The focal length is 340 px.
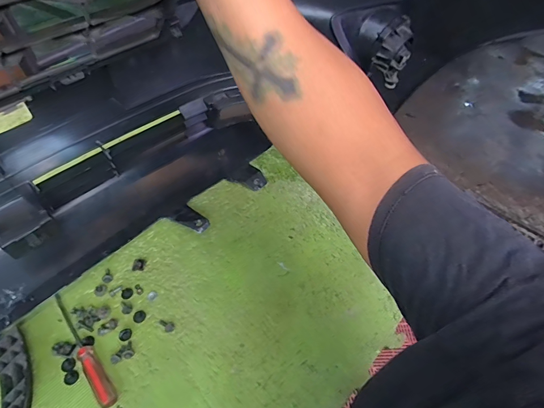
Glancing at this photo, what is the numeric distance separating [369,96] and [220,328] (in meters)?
0.41

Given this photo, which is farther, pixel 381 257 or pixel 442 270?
pixel 381 257

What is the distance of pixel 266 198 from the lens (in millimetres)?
679

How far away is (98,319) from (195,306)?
0.499 ft

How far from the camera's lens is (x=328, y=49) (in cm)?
28.1

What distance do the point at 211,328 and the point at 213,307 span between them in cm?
3.3

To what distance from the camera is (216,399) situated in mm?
487

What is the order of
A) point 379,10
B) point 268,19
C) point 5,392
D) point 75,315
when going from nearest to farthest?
point 268,19, point 5,392, point 75,315, point 379,10

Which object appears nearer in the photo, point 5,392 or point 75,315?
point 5,392

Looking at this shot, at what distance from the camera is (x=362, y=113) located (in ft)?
0.92

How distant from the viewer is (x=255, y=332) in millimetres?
537

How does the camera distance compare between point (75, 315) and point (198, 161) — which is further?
point (198, 161)

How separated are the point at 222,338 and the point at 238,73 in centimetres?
39.9

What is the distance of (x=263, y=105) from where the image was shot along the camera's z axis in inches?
11.66

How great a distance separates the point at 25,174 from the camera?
1.625ft

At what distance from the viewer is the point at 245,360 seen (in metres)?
0.52

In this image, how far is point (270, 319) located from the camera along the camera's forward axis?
54.8cm

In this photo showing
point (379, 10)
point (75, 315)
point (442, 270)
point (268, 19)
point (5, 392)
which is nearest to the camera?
point (442, 270)

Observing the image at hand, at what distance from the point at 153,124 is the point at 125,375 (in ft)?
1.30

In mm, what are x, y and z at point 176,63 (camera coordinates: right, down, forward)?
(-160, -235, 575)

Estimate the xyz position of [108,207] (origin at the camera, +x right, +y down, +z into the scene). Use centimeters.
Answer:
(-30.3, 0.6, 63.7)

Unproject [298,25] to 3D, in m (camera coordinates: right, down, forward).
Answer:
(0.021, -0.142, 0.274)

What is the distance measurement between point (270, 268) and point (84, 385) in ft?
1.05
